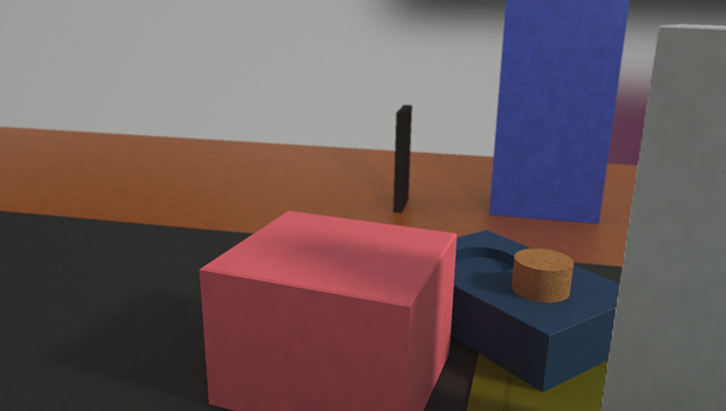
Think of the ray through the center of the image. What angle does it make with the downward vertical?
72°
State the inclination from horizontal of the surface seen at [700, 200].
90°
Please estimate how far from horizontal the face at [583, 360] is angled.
90°
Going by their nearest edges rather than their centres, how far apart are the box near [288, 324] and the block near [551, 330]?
0.011 meters
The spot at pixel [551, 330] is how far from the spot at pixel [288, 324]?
0.119 meters
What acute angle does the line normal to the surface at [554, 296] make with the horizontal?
0°
